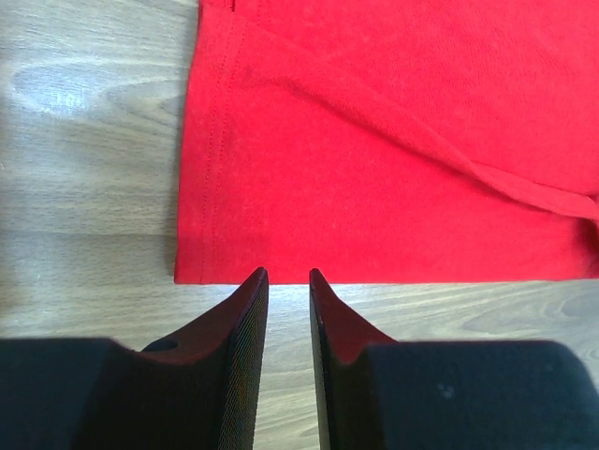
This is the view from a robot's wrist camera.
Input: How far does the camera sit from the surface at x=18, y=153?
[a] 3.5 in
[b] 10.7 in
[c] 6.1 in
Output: [c] 6.1 in
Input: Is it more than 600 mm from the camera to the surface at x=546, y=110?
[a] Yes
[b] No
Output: [b] No
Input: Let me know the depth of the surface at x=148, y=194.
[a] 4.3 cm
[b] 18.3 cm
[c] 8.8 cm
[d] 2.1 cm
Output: [b] 18.3 cm
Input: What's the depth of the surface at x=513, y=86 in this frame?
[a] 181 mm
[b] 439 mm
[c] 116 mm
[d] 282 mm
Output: [d] 282 mm
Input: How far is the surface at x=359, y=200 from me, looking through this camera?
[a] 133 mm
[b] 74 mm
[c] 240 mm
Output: [c] 240 mm
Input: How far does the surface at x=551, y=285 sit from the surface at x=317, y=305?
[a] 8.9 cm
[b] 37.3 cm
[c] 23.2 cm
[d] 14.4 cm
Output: [b] 37.3 cm
